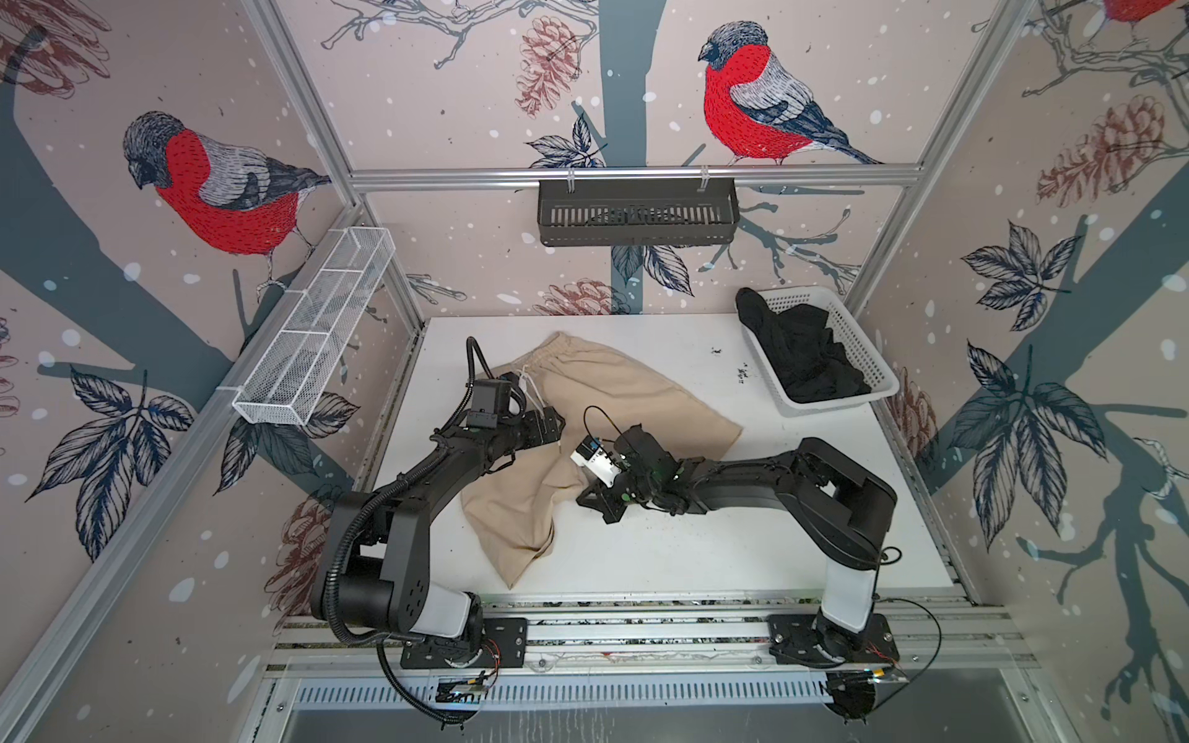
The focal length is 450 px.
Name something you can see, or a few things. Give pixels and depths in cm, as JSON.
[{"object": "black shorts in basket", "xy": [799, 342], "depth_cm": 110.0}, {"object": "white wire mesh shelf", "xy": [331, 288], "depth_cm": 85.9}]
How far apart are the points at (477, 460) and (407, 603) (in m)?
0.213
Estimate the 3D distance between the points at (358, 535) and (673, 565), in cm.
57.6
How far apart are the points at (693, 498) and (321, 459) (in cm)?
71.9
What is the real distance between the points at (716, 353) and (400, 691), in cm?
92.0
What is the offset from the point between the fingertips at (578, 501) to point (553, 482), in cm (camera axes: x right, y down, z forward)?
-5.0, -3.3, 1.8
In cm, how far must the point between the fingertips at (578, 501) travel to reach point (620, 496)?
11.9
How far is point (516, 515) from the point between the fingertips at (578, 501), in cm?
12.2
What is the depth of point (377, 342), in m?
1.095
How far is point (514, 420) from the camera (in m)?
0.798
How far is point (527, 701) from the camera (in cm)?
70.3
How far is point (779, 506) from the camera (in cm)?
50.5
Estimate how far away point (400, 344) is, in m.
1.225
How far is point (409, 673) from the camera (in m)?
0.729
